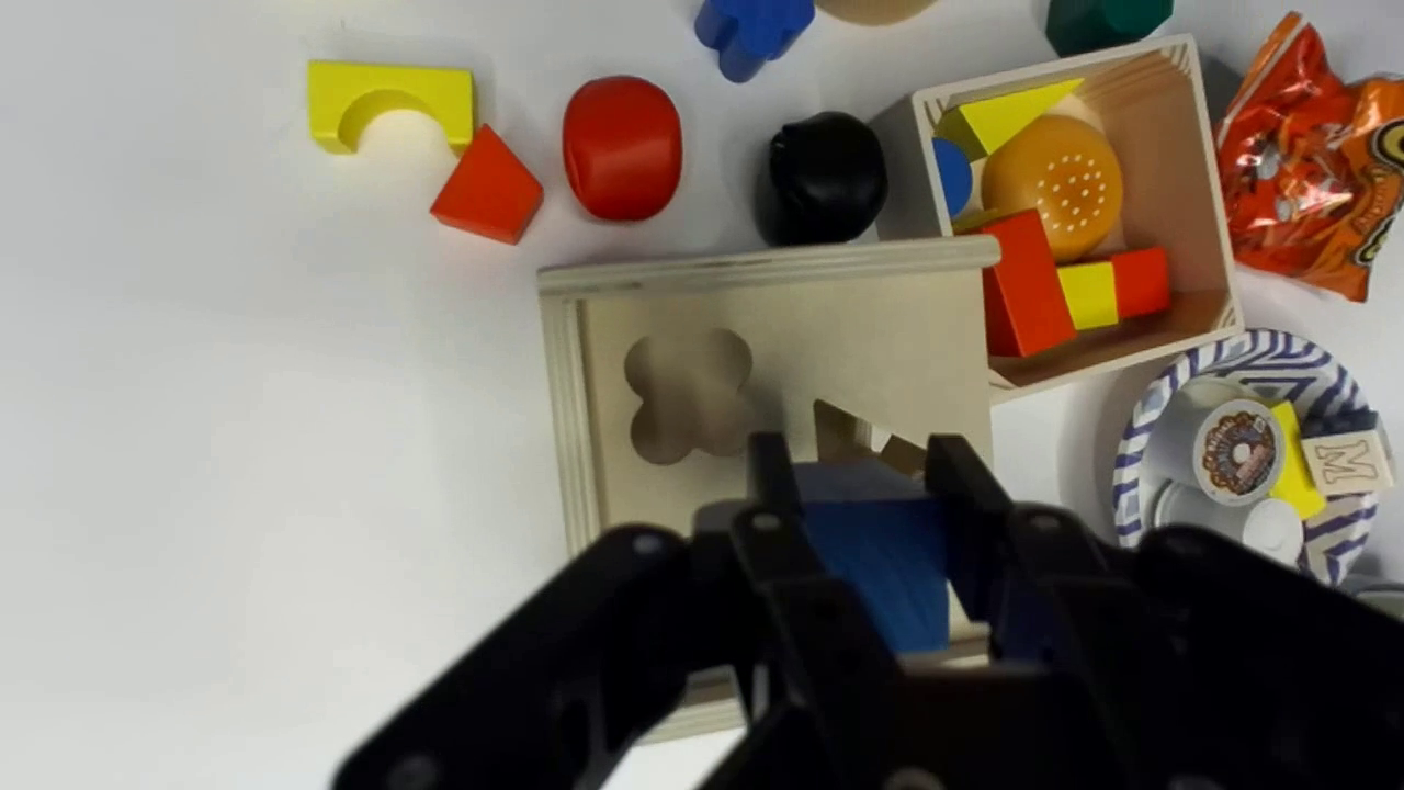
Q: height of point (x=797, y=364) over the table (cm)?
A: 13.2 centimeters
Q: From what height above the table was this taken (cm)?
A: 36.5 centimeters
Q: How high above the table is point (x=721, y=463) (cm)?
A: 12.8 centimeters
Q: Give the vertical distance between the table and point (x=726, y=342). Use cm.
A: 13.1 centimeters
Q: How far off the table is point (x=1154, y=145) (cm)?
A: 3.2 centimeters
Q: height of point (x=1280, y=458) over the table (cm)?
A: 4.7 centimeters
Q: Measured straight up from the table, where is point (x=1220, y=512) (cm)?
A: 3.8 centimeters
